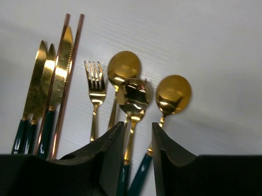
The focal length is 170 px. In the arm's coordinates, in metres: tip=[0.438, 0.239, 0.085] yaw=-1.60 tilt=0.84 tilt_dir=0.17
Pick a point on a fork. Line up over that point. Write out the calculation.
Fork: at (95, 83)
Where the gripper would land: (151, 116)
Gap right in the image ≈ -0.072 m
Gap up in the image ≈ 0.042 m
Image right, in the arm's axes = (cos(yaw), sin(yaw)) = (cos(-1.60), sin(-1.60)) = (-0.029, -1.000)
Image up, in the arm's axes = (-sin(yaw), cos(yaw)) = (1.000, -0.029)
Move = gap right · image right + gap up · image up = -0.072 · (-0.029, -1.000) + 0.042 · (1.000, -0.029) = (0.044, 0.071) m
New position = tip + move = (0.438, 0.239) + (0.044, 0.071) = (0.482, 0.310) m
Length of the move = √(0.044² + 0.071²) = 0.084 m
Lined up to begin with (within 0.02 m)? 0.084 ≥ 0.02, so no
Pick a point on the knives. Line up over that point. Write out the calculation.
Knives: at (43, 79)
Where the gripper would land: (151, 116)
Gap right in the image ≈ -0.151 m
Gap up in the image ≈ 0.049 m
Image right, in the arm's axes = (cos(yaw), sin(yaw)) = (cos(-1.60), sin(-1.60)) = (-0.029, -1.000)
Image up, in the arm's axes = (-sin(yaw), cos(yaw)) = (1.000, -0.029)
Move = gap right · image right + gap up · image up = -0.151 · (-0.029, -1.000) + 0.049 · (1.000, -0.029) = (0.053, 0.150) m
New position = tip + move = (0.438, 0.239) + (0.053, 0.150) = (0.491, 0.389) m
Length of the move = √(0.053² + 0.150²) = 0.159 m
Lined up to begin with (within 0.02 m)? 0.159 ≥ 0.02, so no
